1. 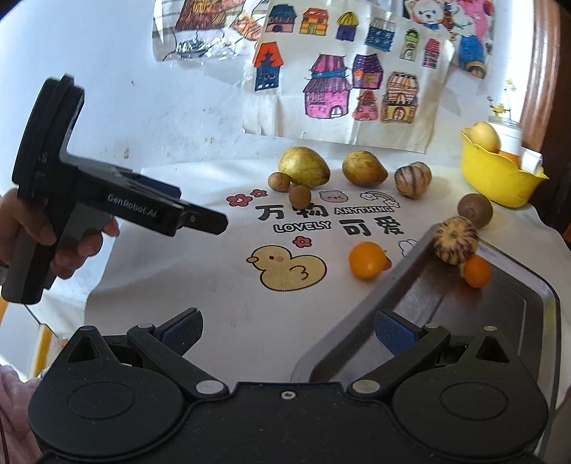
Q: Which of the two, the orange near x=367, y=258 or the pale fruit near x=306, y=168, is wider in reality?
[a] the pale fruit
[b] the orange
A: a
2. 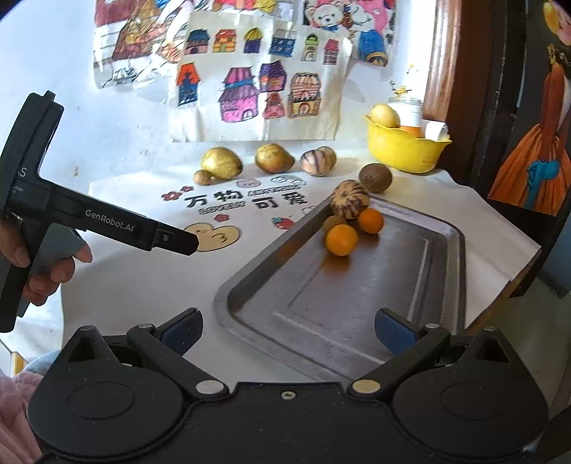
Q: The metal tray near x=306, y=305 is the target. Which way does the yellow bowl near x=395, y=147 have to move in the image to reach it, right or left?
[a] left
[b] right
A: a
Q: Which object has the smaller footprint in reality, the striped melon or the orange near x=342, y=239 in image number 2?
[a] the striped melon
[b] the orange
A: b
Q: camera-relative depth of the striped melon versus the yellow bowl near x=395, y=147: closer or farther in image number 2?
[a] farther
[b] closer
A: b
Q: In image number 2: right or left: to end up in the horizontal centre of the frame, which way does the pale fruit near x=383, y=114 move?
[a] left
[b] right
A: a
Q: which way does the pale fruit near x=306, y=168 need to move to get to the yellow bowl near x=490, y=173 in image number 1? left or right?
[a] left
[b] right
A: b
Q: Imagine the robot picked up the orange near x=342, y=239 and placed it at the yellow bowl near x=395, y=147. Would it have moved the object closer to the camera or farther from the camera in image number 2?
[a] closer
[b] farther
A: b
